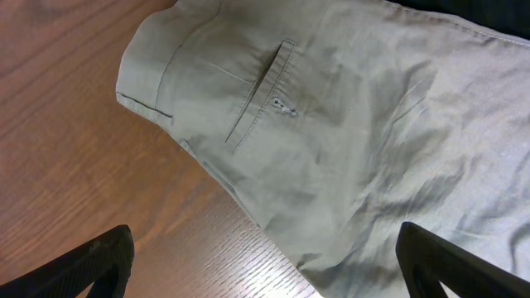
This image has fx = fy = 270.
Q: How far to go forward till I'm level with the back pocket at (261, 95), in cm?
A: 14.0
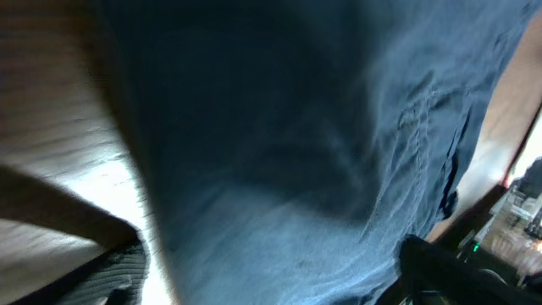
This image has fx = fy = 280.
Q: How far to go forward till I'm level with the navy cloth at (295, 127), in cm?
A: 4.1
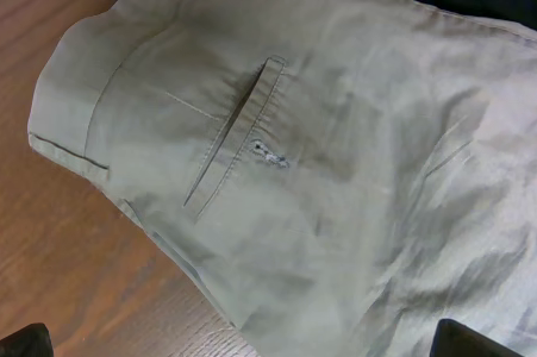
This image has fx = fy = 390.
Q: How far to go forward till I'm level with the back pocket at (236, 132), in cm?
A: 14.2
